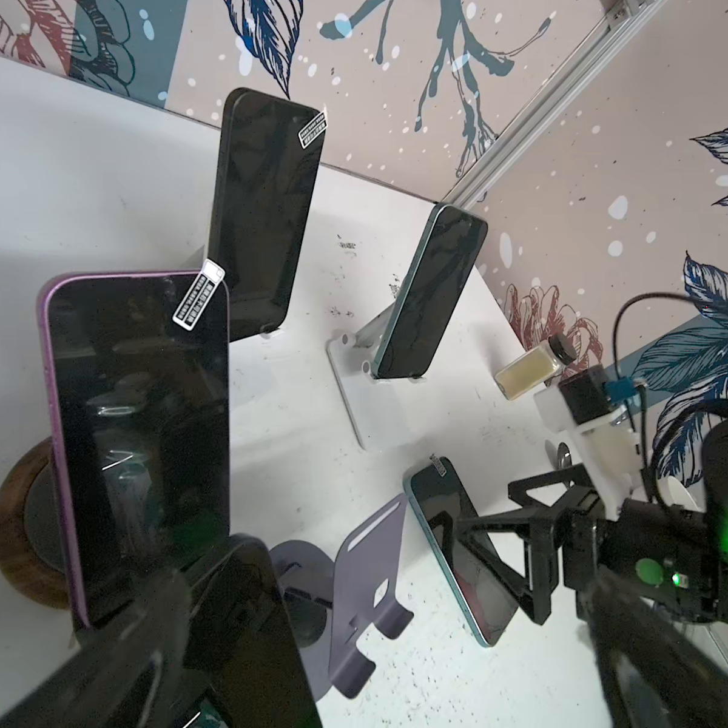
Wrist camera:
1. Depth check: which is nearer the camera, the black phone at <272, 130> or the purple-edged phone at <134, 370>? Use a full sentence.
Comparing the black phone at <272, 130> with the purple-edged phone at <134, 370>, the nearer to the camera is the purple-edged phone.
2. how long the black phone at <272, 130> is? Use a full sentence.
At full length, the black phone at <272, 130> measures close to 5.7 in.
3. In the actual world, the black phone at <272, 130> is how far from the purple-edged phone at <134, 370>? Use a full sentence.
A string stretched from the black phone at <272, 130> to the purple-edged phone at <134, 370> would measure 5.7 in.
